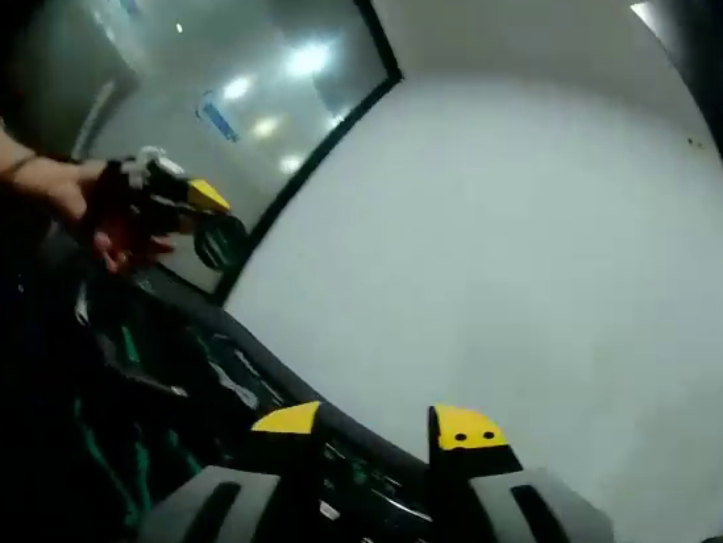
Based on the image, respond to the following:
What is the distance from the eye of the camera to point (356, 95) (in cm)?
121.5

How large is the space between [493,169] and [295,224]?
2.412 feet

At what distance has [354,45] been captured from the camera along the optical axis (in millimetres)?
1066

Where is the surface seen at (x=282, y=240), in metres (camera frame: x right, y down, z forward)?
(-0.303, -0.119, 1.034)

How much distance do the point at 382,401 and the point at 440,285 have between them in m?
0.321

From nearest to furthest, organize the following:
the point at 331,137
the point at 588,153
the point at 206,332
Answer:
the point at 206,332 < the point at 588,153 < the point at 331,137

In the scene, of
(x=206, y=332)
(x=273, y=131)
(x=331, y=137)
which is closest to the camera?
(x=206, y=332)

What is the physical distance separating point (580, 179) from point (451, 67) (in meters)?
1.064

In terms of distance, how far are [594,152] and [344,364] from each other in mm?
1066

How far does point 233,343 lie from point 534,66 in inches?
66.98

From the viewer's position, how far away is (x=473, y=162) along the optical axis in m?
0.822

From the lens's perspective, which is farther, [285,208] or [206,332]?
[285,208]

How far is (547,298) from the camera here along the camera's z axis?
1.778 ft

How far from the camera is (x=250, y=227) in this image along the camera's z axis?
3.489ft

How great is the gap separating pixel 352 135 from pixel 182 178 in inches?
44.01

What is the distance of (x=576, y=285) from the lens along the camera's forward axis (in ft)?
1.699

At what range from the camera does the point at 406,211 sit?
84.0 centimetres

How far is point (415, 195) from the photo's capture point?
856mm

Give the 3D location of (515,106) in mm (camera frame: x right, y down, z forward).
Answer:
(627, -700, 881)

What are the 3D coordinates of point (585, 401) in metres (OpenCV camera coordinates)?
(0.466, 0.273, 0.396)

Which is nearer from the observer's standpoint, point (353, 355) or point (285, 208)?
point (353, 355)

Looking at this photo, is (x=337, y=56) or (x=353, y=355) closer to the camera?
(x=353, y=355)

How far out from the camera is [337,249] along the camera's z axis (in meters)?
0.888
